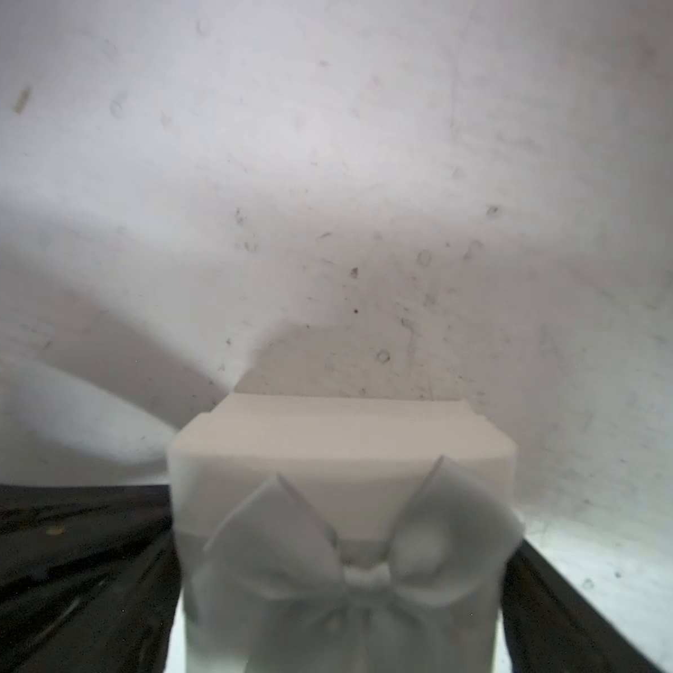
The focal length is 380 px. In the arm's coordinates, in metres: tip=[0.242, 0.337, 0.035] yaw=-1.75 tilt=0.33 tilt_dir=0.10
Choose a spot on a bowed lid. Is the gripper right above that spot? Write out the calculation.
Bowed lid: at (358, 559)
Going straight down, the gripper lands at: (341, 547)
Gap right in the image ≈ 0.005 m
Gap up in the image ≈ 0.011 m, ignoring height (the point only appears below the landing spot because of the viewpoint)
Image right, in the arm's axes = (cos(yaw), sin(yaw)) = (cos(-1.75), sin(-1.75)) = (-0.178, -0.984)
Image up, in the arm's axes = (-sin(yaw), cos(yaw)) = (0.984, -0.178)
Move = gap right * image right + gap up * image up = 0.005 * (-0.178, -0.984) + 0.011 * (0.984, -0.178) = (0.010, -0.007) m
Goal = tip + move = (0.242, 0.337) + (0.010, -0.007) = (0.252, 0.330) m
Distance to move = sqrt(0.010^2 + (-0.007)^2) = 0.012 m
Lined up (within 0.02 m)? 0.012 < 0.02, so yes
